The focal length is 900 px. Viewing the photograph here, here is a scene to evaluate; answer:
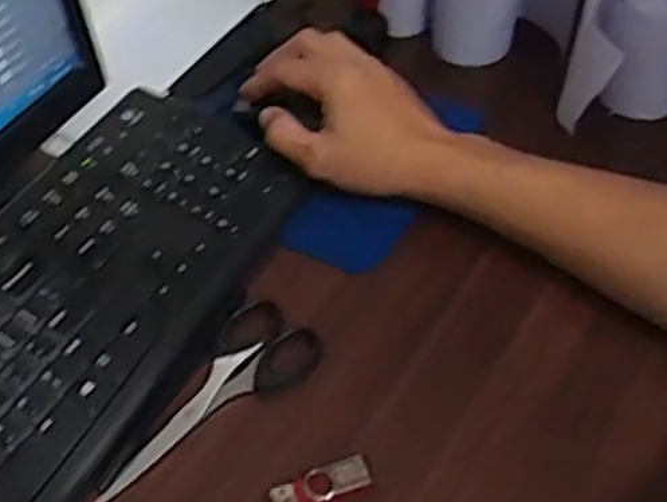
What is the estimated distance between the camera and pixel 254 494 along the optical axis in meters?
0.46

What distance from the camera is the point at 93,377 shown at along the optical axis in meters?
0.49

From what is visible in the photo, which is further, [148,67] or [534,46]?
[148,67]

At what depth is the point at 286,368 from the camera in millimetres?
511

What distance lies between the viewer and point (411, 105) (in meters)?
0.59

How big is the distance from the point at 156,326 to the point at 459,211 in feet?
0.65

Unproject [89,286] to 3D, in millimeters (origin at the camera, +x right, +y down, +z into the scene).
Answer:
(-143, 21, 523)

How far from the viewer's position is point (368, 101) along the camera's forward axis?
22.49 inches

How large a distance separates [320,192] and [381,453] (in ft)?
0.60

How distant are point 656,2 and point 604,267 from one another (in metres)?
0.19

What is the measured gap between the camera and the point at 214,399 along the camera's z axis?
1.639 feet

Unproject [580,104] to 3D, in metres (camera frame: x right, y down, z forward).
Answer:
(0.173, -0.103, 0.645)

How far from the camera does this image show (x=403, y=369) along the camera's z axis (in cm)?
50.6

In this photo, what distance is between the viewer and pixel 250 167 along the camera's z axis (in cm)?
59.0

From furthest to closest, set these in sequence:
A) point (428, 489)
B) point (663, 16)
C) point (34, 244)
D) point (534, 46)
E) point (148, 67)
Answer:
point (148, 67), point (534, 46), point (663, 16), point (34, 244), point (428, 489)

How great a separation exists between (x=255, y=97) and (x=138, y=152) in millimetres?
92

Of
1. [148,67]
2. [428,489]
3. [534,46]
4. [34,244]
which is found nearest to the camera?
[428,489]

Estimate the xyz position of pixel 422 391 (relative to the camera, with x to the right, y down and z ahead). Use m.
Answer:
(0.048, 0.077, 0.498)

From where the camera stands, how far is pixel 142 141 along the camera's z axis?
0.60 m

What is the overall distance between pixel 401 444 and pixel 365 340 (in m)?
0.07

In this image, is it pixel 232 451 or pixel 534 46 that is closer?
pixel 232 451

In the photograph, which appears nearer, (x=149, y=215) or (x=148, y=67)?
(x=149, y=215)

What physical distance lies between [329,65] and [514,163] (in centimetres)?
13.6
